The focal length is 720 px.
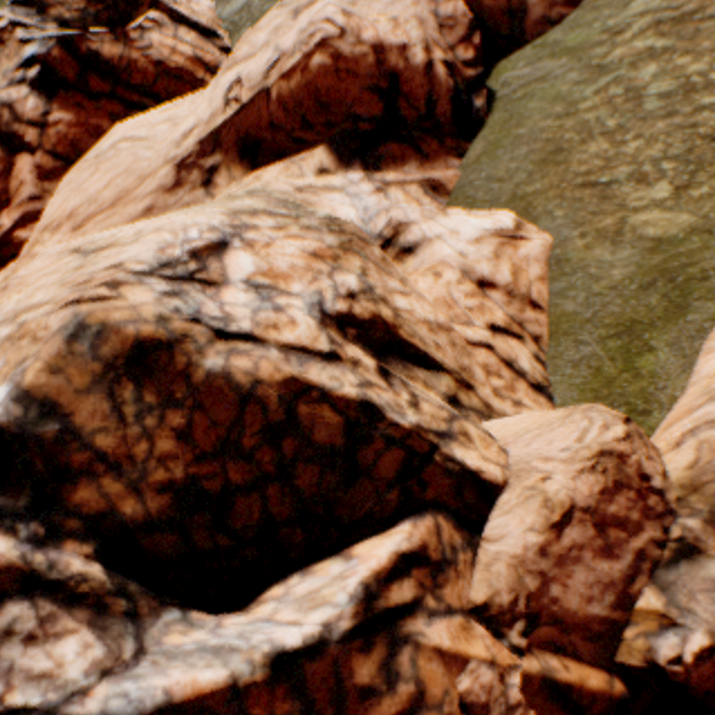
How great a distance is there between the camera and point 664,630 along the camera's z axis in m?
8.31

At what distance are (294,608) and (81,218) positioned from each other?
640 inches

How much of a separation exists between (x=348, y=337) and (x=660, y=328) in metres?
6.50

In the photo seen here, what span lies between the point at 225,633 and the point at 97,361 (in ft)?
11.4

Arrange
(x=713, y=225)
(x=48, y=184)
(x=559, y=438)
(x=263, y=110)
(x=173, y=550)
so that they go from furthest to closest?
1. (x=48, y=184)
2. (x=263, y=110)
3. (x=713, y=225)
4. (x=559, y=438)
5. (x=173, y=550)

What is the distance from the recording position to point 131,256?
9.51m

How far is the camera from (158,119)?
22945 mm

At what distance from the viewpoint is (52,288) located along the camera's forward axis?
9710mm

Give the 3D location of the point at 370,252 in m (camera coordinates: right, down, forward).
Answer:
(0.11, -1.63, 12.41)

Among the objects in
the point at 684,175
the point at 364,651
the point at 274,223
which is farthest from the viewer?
the point at 684,175

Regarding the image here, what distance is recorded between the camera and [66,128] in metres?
24.4

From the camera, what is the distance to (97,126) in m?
24.9

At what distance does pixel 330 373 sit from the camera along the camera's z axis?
29.4ft

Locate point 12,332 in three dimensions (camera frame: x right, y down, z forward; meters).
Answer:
(-4.66, -0.34, 9.17)

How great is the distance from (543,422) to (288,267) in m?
4.05

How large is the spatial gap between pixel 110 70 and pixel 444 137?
534 inches

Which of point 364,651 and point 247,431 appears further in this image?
point 247,431

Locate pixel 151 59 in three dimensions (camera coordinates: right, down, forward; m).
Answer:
(-7.60, -10.50, 26.75)

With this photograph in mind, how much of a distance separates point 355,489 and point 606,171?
11306 mm

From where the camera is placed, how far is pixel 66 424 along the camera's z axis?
7799 mm

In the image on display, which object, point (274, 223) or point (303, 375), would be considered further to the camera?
point (274, 223)

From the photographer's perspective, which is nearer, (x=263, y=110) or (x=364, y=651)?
(x=364, y=651)

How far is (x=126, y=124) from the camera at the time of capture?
23681 millimetres
